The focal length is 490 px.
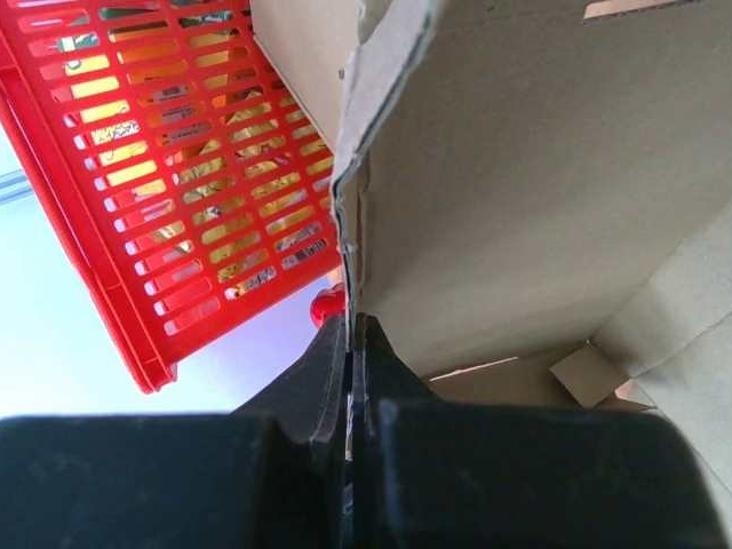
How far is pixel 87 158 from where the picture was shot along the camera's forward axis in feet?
1.090

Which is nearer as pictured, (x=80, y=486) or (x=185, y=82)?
(x=80, y=486)

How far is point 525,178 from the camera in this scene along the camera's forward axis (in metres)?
0.132

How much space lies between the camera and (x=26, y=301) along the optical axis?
713mm

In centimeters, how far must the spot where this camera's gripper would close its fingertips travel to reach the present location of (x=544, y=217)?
7.4

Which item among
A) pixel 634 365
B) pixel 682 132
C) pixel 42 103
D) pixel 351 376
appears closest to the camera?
pixel 351 376

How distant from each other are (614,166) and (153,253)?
0.301 meters

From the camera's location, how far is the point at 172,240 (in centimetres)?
34.9

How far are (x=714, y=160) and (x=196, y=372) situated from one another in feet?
2.347

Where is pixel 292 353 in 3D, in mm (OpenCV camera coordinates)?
(-117, 126, 775)

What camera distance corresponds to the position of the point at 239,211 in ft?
1.219

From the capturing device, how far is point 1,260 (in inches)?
28.27

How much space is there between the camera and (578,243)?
17.3 cm

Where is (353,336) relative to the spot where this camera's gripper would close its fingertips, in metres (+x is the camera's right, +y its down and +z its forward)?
(0.008, -0.002, -0.026)

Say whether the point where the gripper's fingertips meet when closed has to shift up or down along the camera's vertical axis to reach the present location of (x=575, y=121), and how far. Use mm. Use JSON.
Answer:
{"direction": "up", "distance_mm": 54}

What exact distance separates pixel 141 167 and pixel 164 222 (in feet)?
0.141

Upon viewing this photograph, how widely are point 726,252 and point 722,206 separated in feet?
0.064

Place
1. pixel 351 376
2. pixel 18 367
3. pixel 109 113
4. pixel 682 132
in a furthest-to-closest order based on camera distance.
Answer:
pixel 18 367
pixel 109 113
pixel 682 132
pixel 351 376

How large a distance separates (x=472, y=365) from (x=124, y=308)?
234 millimetres

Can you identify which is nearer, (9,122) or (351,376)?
(351,376)

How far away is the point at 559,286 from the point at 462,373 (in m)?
0.082

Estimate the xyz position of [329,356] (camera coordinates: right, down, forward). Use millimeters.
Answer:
(-8, 18, 109)

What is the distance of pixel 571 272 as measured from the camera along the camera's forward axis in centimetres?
19.3

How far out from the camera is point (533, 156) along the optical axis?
125 mm

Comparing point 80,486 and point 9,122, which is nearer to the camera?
point 80,486

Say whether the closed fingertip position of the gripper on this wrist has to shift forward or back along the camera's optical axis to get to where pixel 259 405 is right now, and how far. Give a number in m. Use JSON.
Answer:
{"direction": "back", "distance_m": 0.066}

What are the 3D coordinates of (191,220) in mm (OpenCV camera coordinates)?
(-128, -40, 356)
